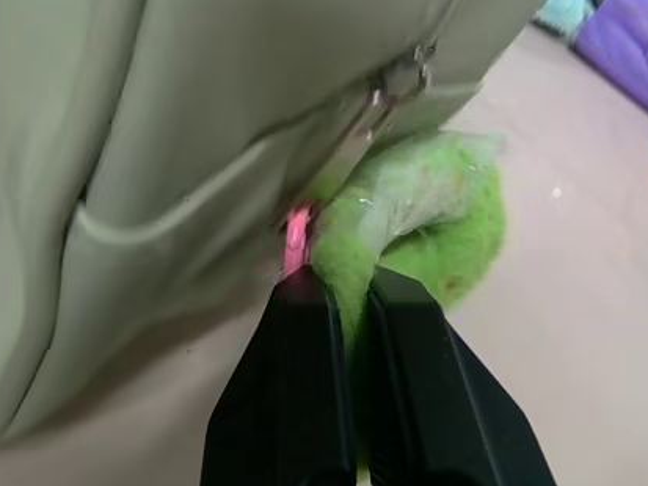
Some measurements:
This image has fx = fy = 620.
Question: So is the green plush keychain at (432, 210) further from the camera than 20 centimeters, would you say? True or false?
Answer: false

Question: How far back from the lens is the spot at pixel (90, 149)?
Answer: Maybe 6.4 centimeters.

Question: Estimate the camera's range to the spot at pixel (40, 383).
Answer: 10.2 centimeters from the camera.

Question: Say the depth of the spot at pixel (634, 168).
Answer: The camera is 33.7 centimeters from the spot at pixel (634, 168).

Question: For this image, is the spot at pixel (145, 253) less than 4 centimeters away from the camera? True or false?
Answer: false

